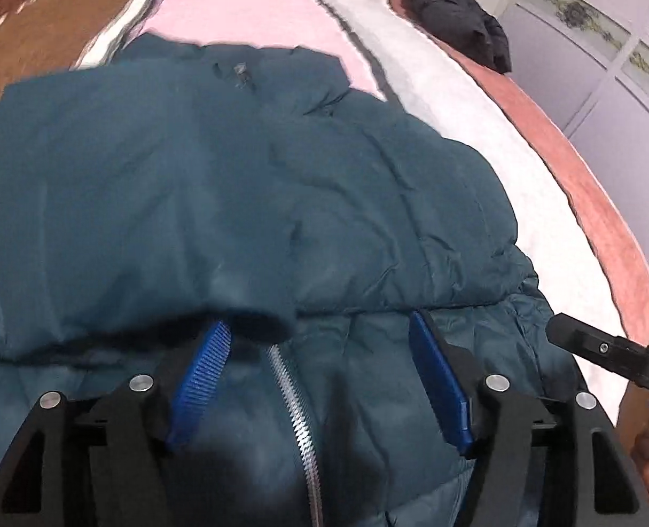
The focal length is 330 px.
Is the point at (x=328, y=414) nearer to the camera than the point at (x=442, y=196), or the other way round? That would be the point at (x=328, y=414).
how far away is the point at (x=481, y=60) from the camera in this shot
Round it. It's roughly 74 cm from the lens.
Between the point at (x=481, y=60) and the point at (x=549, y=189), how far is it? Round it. 57 cm
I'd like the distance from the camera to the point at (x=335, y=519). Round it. 12 cm.
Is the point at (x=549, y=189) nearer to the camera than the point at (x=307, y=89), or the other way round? The point at (x=307, y=89) sits closer.
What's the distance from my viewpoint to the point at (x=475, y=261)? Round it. 22 cm.
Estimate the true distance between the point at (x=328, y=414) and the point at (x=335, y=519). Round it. Roughly 6 cm.
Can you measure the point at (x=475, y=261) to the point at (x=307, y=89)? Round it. I'd say 22 cm.
